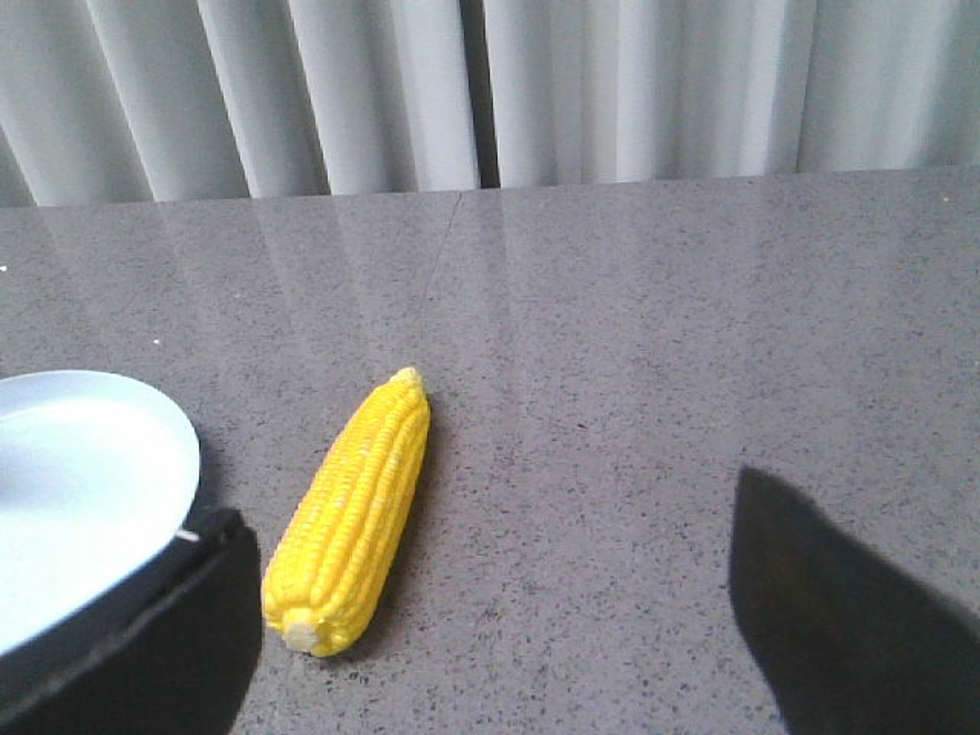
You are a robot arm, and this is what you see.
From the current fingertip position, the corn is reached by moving 0.07 metres to the left, 0.12 metres down and 0.16 metres forward.
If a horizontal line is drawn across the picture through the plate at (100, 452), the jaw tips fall below it.
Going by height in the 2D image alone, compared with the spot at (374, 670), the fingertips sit higher.
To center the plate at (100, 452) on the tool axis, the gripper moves 0.24 metres to the left and 0.15 metres down.
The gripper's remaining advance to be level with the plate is 0.31 metres.
